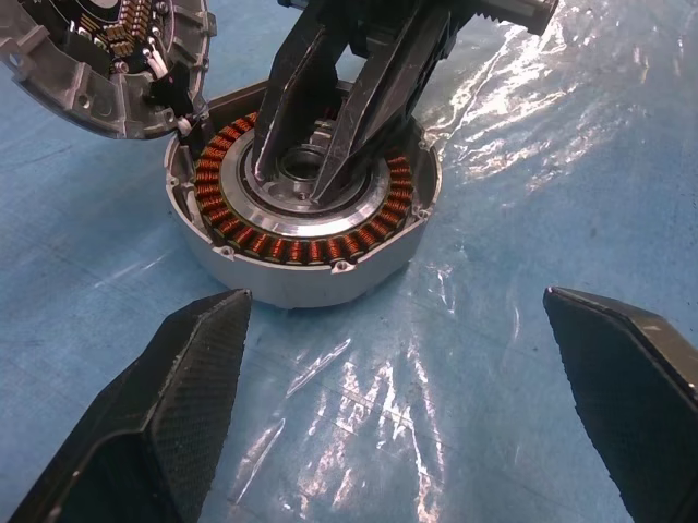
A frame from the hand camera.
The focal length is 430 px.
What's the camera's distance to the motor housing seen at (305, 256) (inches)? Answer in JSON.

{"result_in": 5.1}

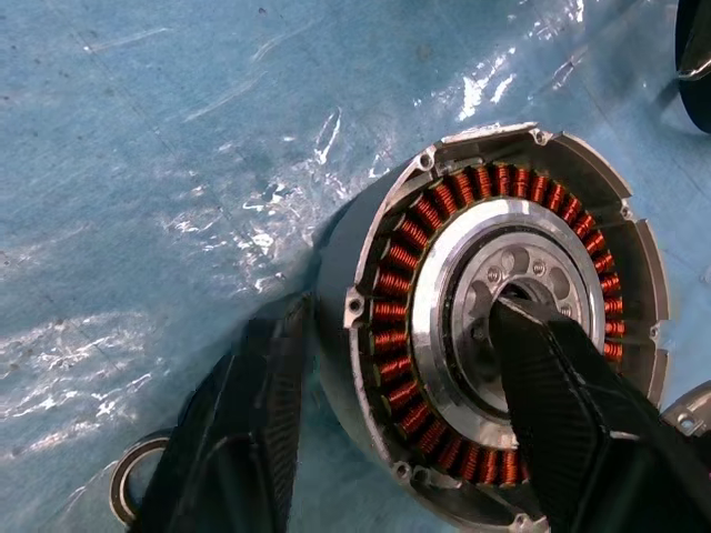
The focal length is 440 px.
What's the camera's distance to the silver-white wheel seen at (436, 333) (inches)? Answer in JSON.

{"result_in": 3.7}

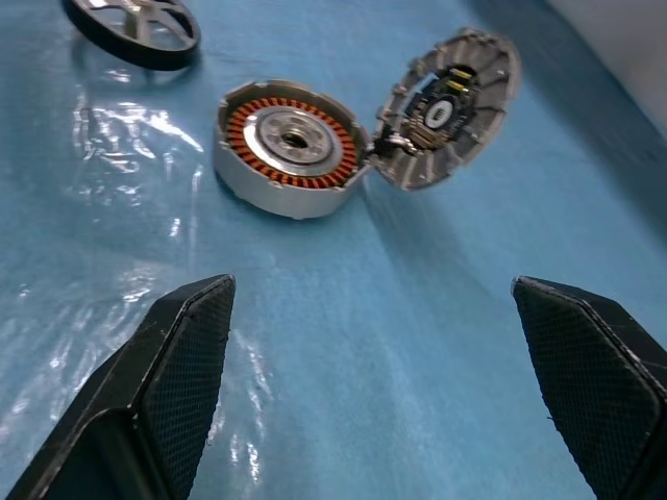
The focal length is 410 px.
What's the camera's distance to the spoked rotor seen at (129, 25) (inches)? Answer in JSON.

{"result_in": 10.3}

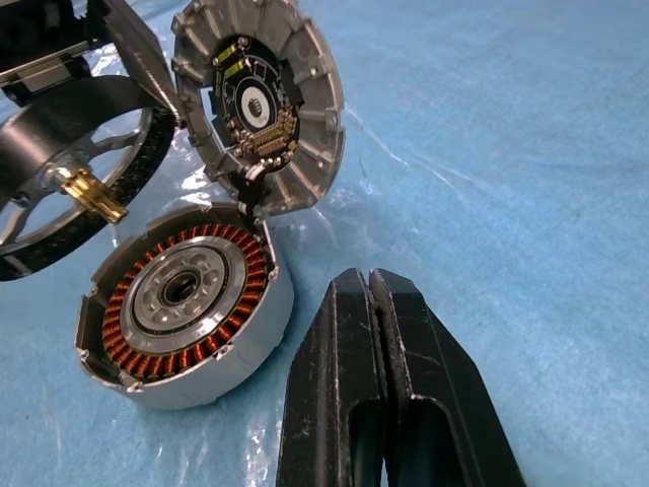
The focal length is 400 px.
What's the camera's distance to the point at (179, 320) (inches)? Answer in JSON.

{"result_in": 6.2}

